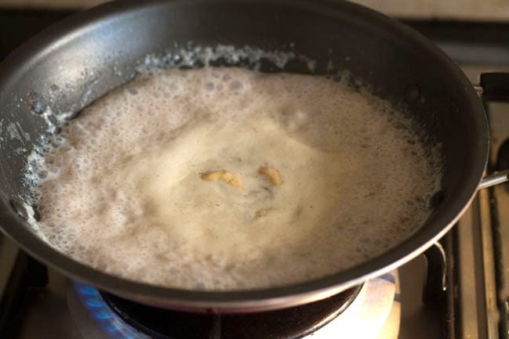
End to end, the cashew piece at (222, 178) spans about 0.02 m.
